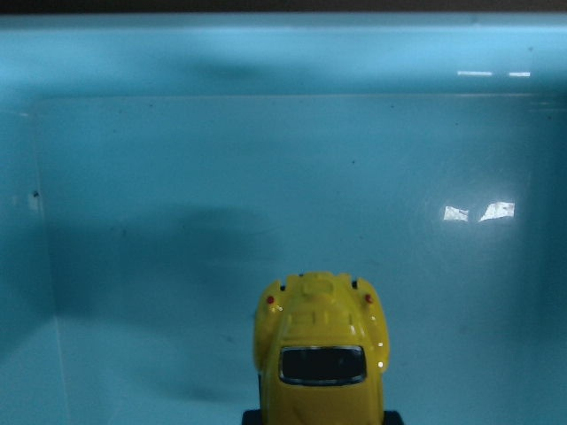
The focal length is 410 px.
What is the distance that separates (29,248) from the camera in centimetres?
20.0

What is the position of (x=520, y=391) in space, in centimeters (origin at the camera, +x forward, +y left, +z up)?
(23.1, -13.3, -10.2)

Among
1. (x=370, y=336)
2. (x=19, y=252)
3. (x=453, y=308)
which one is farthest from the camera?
(x=453, y=308)

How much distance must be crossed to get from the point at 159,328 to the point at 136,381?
0.111 ft

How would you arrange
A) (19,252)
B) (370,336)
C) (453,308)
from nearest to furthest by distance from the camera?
(370,336), (19,252), (453,308)

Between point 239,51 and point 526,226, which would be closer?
point 239,51

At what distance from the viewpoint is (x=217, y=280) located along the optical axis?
215mm

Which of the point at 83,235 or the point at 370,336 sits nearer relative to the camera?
the point at 370,336

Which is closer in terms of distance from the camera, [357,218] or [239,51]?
[239,51]

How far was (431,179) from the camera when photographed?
0.208 metres

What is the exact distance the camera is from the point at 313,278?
13.6 cm

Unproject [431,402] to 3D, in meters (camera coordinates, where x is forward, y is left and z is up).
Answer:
(0.231, -0.082, -0.108)

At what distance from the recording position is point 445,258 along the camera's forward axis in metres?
0.216

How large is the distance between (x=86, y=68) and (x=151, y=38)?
46 mm

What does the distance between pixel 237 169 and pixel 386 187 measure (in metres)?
0.076

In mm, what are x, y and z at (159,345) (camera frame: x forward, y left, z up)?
(221, 67, -73)

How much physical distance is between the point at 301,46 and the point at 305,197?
9.4 cm

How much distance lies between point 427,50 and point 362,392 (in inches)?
4.18

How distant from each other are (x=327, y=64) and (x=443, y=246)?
0.392ft

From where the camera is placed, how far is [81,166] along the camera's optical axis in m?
0.203

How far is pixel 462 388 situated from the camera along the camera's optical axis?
0.229 m

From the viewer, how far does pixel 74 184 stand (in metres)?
0.204

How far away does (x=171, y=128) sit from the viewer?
20.0cm
